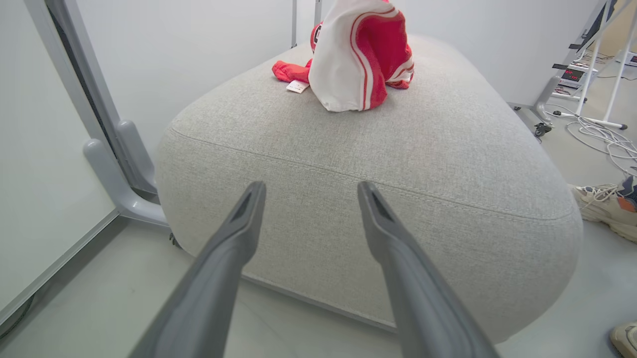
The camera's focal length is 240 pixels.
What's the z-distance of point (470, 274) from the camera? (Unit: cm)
24.0
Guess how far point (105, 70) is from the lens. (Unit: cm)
45.0
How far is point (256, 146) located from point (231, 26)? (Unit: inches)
27.9
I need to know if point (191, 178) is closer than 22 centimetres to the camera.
No
